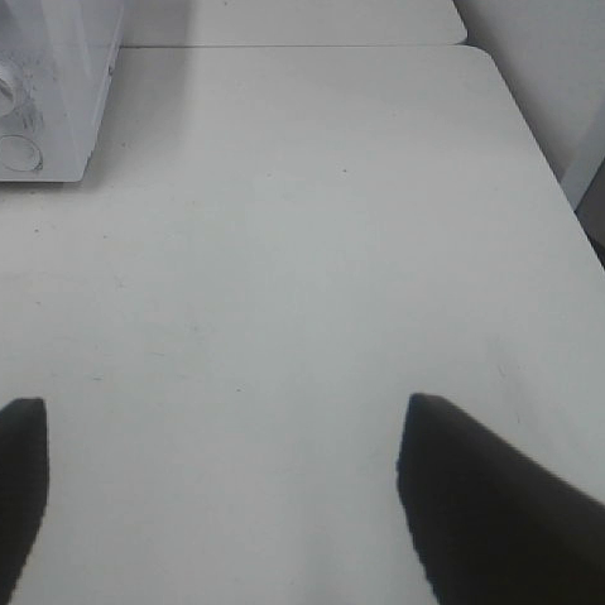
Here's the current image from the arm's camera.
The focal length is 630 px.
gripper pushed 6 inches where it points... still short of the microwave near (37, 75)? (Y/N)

Y.

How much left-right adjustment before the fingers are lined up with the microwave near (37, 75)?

Left 12.5 centimeters.

